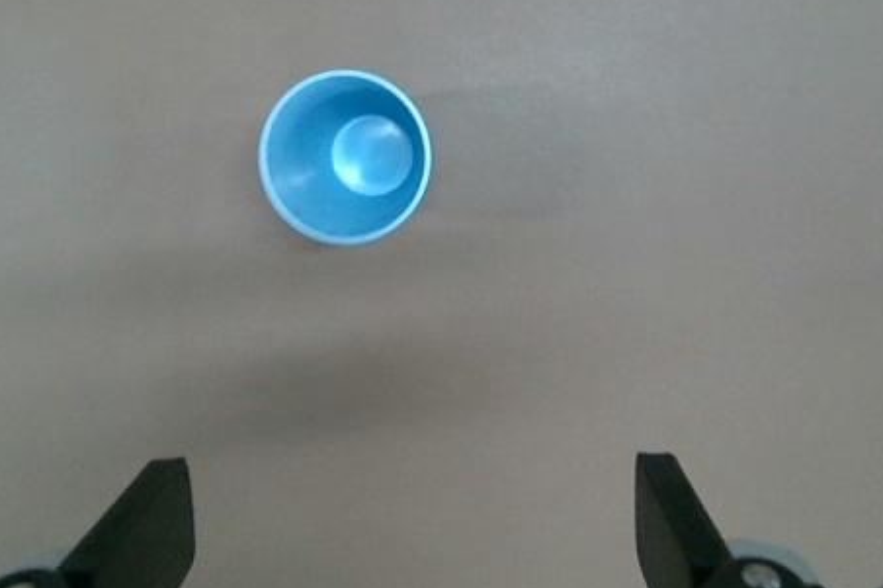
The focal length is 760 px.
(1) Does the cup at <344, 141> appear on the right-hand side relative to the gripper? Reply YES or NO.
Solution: NO
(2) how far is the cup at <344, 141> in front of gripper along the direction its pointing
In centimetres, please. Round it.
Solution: 29
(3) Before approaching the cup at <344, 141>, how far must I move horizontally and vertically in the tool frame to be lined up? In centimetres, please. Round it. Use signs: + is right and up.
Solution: (-6, 6)
